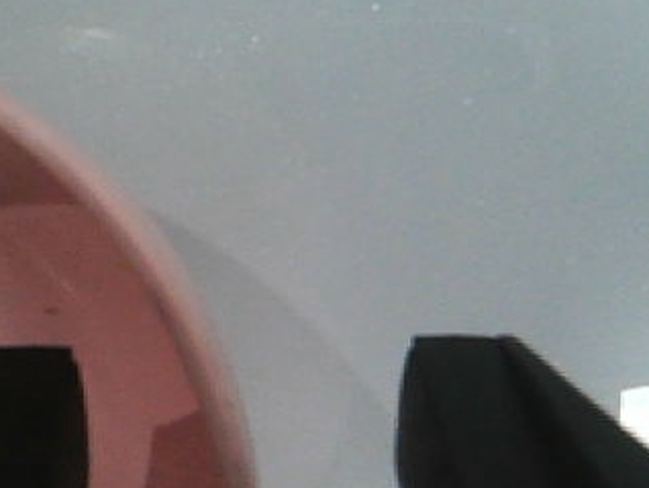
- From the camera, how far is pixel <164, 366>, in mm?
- 156 mm
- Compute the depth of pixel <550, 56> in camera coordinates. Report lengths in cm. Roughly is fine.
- 15 cm
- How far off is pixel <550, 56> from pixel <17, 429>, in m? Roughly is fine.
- 0.10 m
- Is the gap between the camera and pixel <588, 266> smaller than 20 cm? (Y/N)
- Y
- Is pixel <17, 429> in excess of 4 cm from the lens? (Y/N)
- Y
